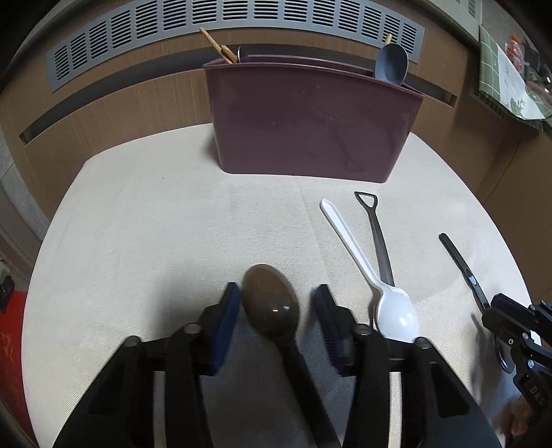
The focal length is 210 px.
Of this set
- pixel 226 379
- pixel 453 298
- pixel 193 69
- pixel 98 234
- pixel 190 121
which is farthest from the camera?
pixel 190 121

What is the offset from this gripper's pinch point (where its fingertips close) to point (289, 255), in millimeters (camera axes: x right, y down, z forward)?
(9, -20, 13)

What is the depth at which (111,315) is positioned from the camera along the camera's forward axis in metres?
0.104

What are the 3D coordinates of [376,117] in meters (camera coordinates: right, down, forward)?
(0.082, -0.094, 0.142)

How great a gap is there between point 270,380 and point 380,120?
0.200 meters

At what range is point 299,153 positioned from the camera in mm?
176

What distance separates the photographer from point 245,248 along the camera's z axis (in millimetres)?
145

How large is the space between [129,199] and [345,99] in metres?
0.211

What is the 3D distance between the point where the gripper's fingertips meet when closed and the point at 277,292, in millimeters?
18

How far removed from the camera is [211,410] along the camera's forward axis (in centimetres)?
7.9

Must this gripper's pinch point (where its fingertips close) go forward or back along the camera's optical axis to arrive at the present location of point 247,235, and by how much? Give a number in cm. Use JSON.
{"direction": "forward", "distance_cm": 2.2}

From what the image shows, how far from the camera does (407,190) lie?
19.8 cm

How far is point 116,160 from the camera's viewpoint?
21.6 cm

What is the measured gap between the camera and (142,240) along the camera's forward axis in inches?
5.63

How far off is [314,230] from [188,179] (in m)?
0.128

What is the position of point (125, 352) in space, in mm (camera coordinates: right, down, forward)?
(-56, 45, 55)

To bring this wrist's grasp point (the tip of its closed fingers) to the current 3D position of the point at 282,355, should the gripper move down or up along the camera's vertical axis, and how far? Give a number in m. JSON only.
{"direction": "down", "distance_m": 0.033}

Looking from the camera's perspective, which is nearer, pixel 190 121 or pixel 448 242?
pixel 448 242

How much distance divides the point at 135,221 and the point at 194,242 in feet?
0.217

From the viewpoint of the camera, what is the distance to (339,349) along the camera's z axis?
2.70 inches

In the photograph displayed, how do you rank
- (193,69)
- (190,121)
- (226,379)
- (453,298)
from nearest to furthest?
(226,379)
(453,298)
(193,69)
(190,121)

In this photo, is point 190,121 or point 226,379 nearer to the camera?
point 226,379

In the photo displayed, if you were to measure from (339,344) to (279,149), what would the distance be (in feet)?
0.508

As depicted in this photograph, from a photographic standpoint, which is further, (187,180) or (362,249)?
(187,180)

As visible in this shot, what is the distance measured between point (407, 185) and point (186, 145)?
0.266m

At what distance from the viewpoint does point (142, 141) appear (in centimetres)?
24.2

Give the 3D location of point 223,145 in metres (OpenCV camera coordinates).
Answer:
(-0.047, -0.076, 0.172)
